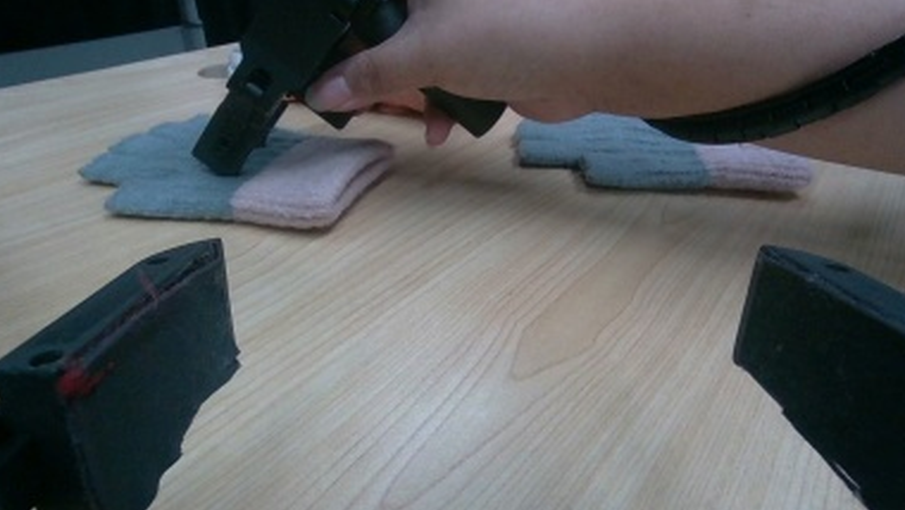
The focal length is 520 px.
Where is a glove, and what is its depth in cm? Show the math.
Location: (627, 156)
Opposite edges: (514, 145), (809, 164)
Apparent size = sqrt((809 - 514)^2 + (164 - 145)^2) = 296 px
Actual size: about 15.9 cm
Distance from the camera = focal length * actual size / apparent size = 520 * 15.9 / 296 = 27.9 cm
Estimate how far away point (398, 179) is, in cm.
28.5
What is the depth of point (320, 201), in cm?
23.4
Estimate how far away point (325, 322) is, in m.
0.189
